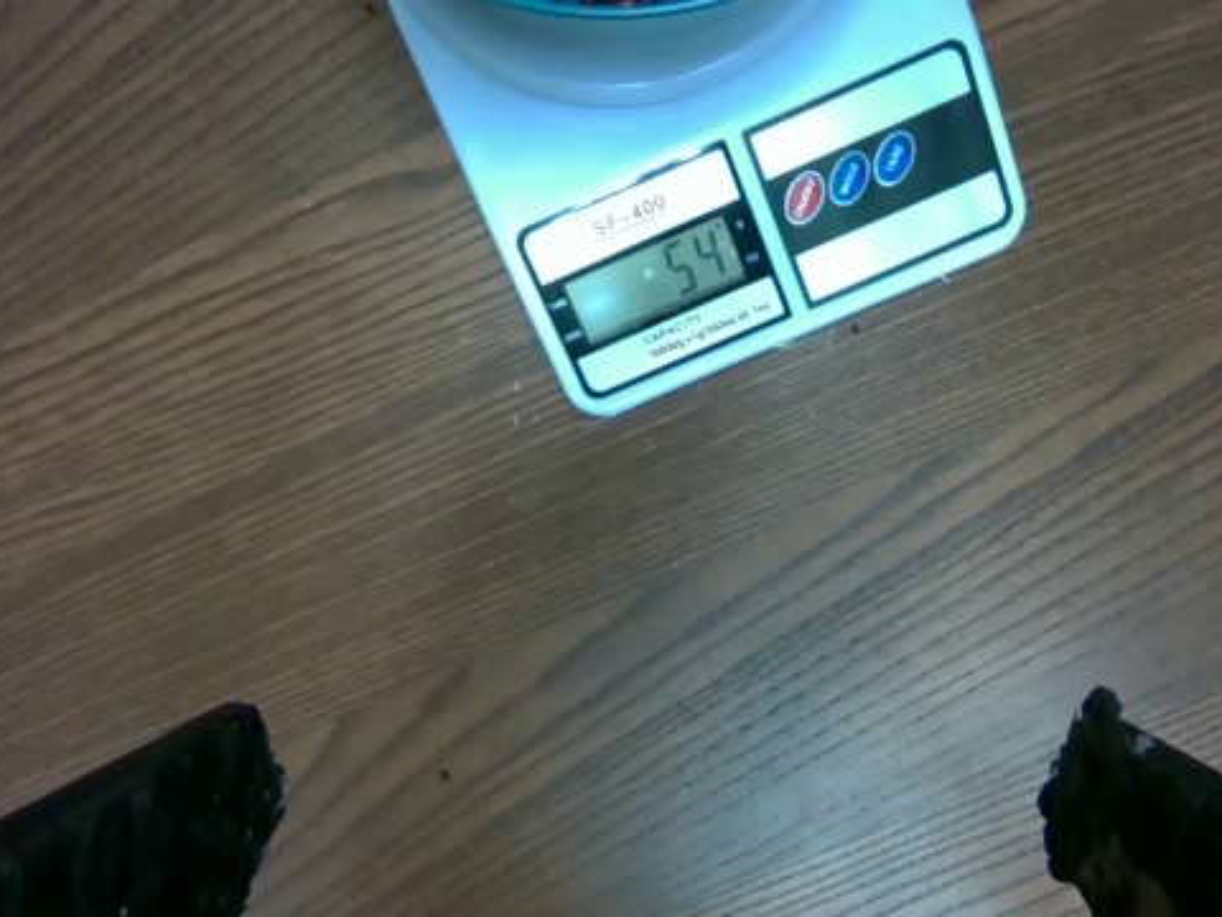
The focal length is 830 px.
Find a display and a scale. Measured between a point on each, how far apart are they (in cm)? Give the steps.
Display: pixel (686, 266), depth ≈ 25.2 cm
Scale: pixel (737, 156), depth ≈ 24.4 cm
Difference in the image plane ≈ 3.4 cm
Depth difference = 25.2 - 24.4 = 0.8 cm
Total distance = √(difference in the image plane² + depth difference²) = √(3.4² + 0.8²) = 3.5 cm
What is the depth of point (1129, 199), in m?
0.266
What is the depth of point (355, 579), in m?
0.287
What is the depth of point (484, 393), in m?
0.277
